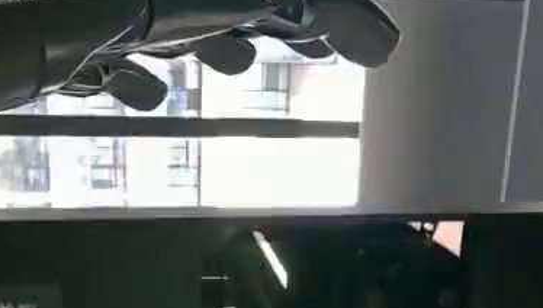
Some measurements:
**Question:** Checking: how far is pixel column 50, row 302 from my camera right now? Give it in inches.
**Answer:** 17.9

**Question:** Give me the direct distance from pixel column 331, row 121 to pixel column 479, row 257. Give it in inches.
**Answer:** 80.1

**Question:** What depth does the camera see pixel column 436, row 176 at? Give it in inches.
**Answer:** 97.1

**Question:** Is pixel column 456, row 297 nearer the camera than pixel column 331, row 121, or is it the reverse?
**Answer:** pixel column 456, row 297

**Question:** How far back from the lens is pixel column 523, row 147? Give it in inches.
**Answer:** 98.2

